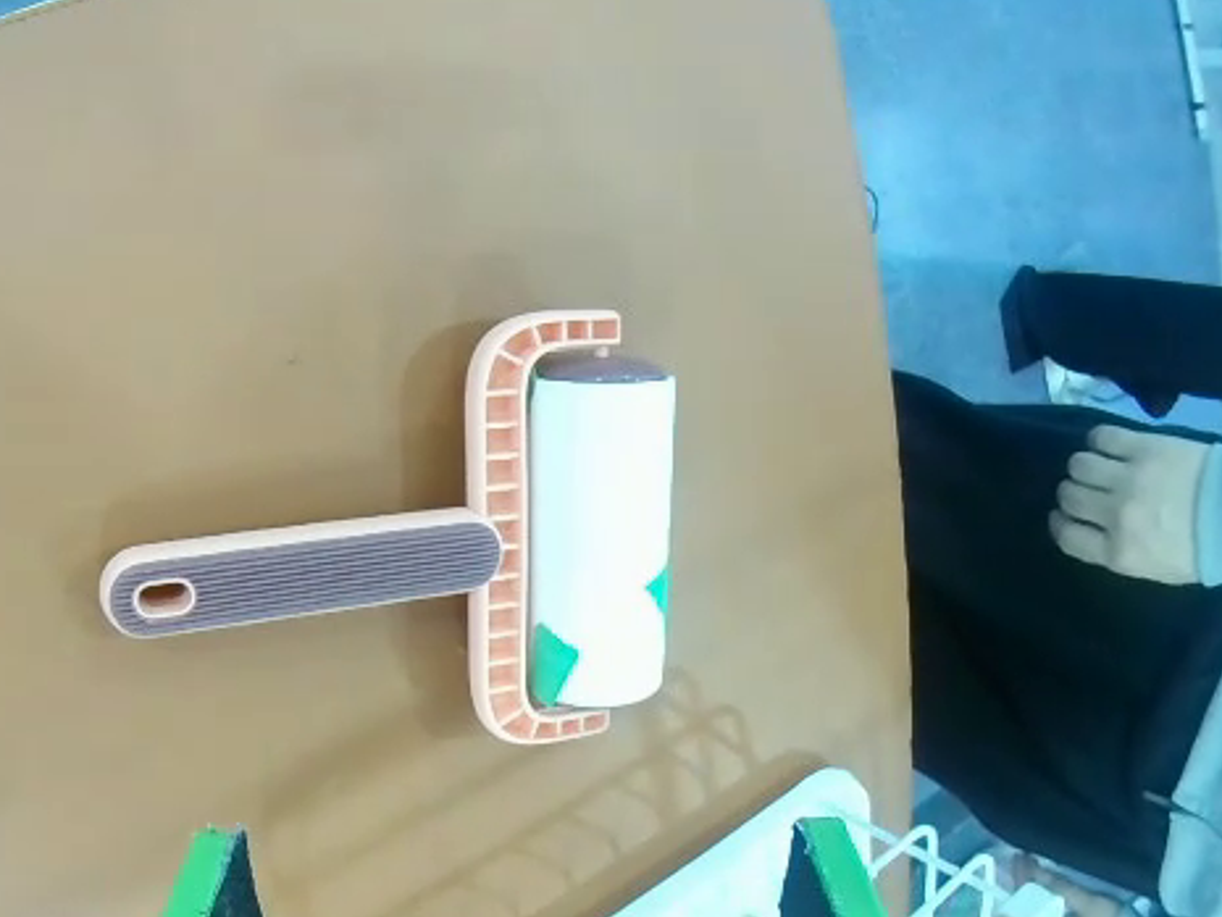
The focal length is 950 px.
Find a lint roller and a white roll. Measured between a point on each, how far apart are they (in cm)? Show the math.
Lint roller: at (553, 550), depth ≈ 26.7 cm
White roll: at (600, 411), depth ≈ 25.0 cm
Offset across the image ≈ 3.8 cm
Depth offset = 26.7 - 25.0 = 1.7 cm
Straight-line distance = sqrt(offset across the image^2 + depth offset^2) = sqrt(3.8^2 + 1.7^2) = 4.2 cm
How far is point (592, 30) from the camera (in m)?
0.266
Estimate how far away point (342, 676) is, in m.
0.285
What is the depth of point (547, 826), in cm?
34.2
